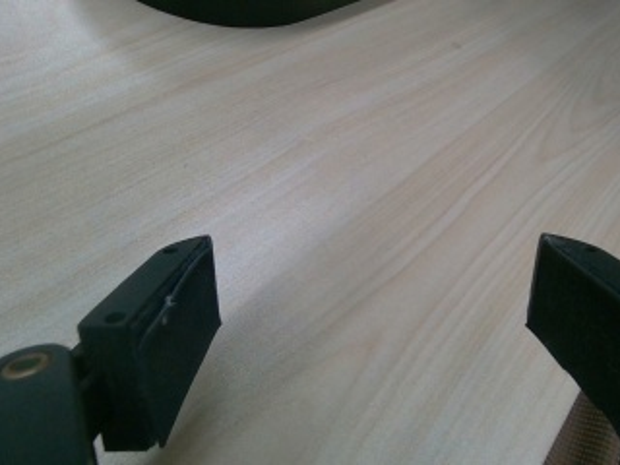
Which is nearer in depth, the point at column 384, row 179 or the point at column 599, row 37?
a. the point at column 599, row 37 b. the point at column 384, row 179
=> b
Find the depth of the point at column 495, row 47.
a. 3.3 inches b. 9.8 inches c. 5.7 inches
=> b
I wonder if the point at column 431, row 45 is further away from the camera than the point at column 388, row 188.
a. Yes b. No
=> a
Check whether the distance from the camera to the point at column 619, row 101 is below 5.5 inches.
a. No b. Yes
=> a
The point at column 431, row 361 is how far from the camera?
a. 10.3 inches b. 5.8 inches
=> b
